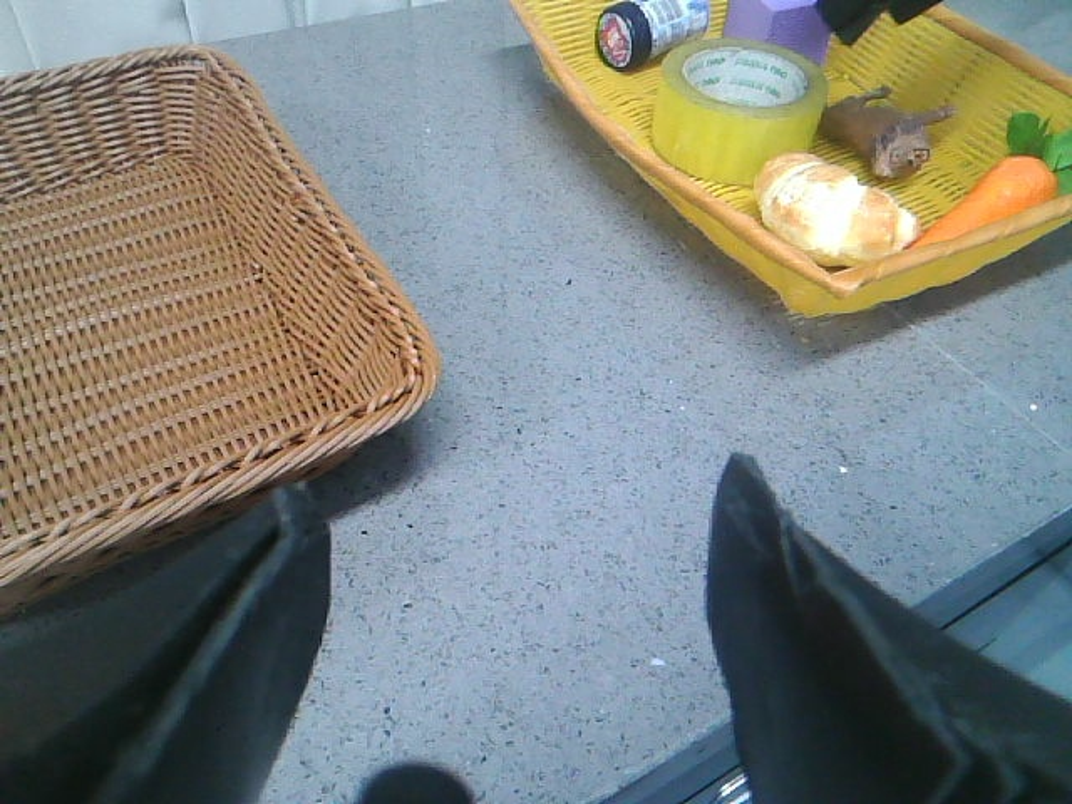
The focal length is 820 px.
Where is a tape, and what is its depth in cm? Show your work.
Position in the image: (700, 134)
Edges: (658, 96), (815, 127)
Size in pixels = √((815 - 658)² + (127 - 96)²) = 160 px
True size ≈ 10.3 cm
Distance from the camera = focal length · true size / size in pixels = 820 · 10.3 / 160 = 52.8 cm
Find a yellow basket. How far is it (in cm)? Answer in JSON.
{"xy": [940, 59], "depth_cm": 59.2}
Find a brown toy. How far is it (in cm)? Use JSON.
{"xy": [888, 134], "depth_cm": 53.6}
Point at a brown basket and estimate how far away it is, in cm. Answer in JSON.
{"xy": [206, 335], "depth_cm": 41.5}
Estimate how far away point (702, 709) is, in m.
0.311
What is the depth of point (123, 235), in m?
0.467
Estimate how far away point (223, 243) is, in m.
0.468
